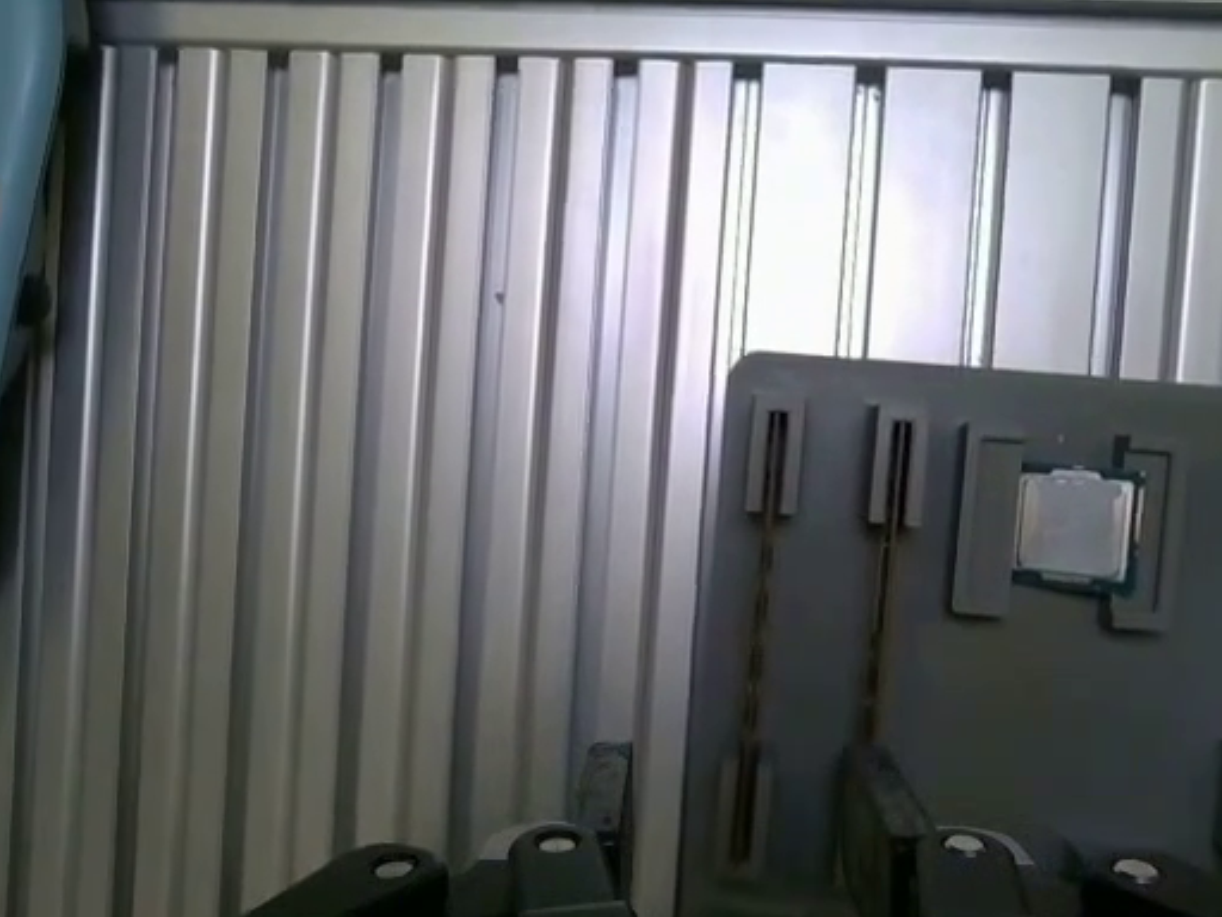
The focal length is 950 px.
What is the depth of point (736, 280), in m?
0.303
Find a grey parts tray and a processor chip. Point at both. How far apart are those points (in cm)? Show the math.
Grey parts tray: at (1070, 715), depth: about 28.9 cm
Processor chip: at (1077, 517), depth: about 27.9 cm
Offset across the image: about 6.1 cm
Depth offset = 28.9 - 27.9 = 1.0 cm
Distance = sqrt(offset across the image^2 + depth offset^2) = sqrt(6.1^2 + 1.0^2) = 6.2 cm
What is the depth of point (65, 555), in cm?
32.8
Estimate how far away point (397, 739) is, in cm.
31.7
